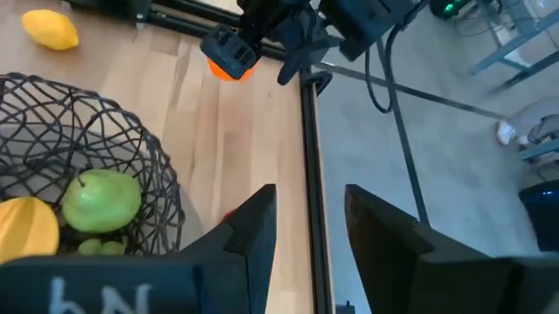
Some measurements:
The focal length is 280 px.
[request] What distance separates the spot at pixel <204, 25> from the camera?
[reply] 54.5 cm or so.
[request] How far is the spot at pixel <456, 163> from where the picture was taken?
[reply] Depth: 198.1 cm.
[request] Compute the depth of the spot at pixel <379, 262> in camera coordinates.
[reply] Depth: 7.3 cm.
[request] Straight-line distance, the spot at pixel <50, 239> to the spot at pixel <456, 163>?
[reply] Roughly 226.3 cm in a straight line.
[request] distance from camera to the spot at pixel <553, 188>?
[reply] That's 204.1 cm.
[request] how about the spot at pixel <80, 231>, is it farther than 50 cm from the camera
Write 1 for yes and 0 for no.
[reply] 0
